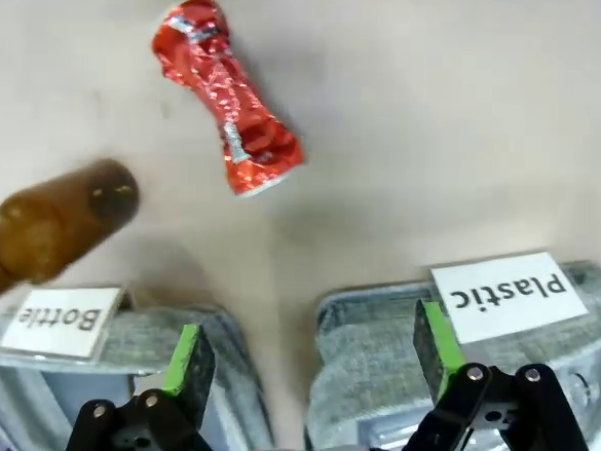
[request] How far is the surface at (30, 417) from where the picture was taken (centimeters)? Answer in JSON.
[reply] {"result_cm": 30.3}
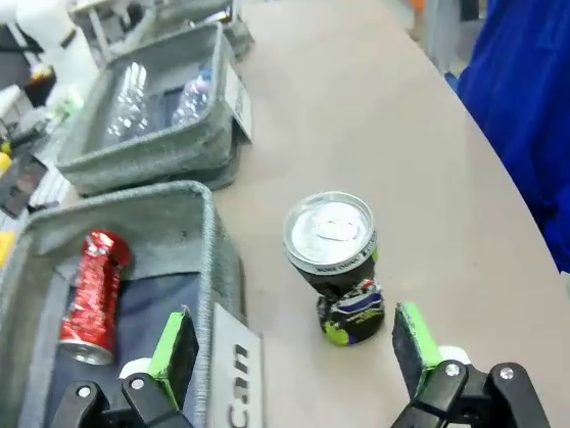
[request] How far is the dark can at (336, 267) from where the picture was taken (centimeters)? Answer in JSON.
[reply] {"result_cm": 20.2}
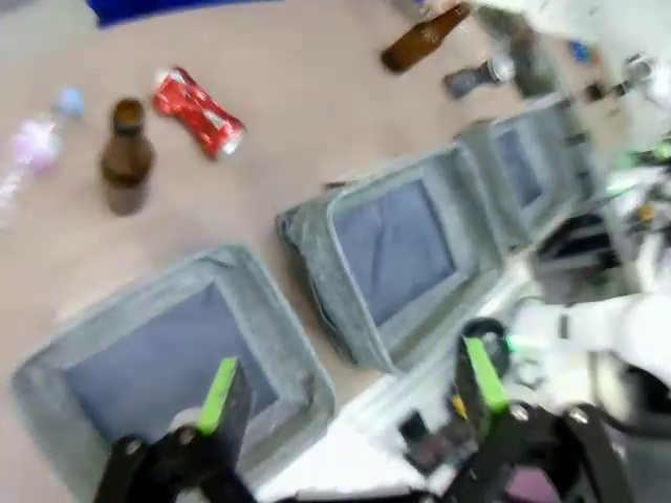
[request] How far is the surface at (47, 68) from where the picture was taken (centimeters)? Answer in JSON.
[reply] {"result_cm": 33.4}
